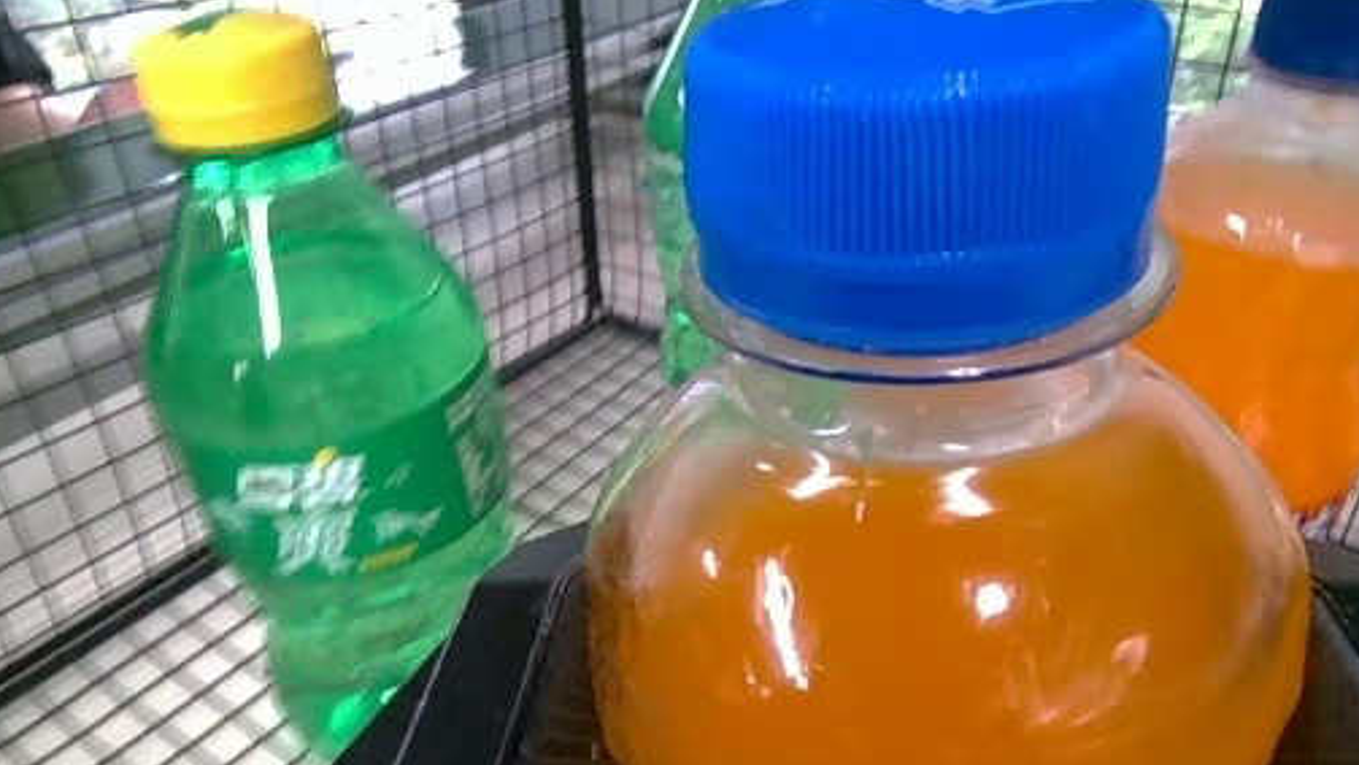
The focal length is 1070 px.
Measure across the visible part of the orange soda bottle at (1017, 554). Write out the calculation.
Actual size: about 5.1 cm
Endpoints: (587, 554), (1303, 554)
Size in the image = 1303 - 587 = 716 px
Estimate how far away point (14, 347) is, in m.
0.350
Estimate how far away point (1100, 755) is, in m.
0.067
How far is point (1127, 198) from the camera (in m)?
0.060
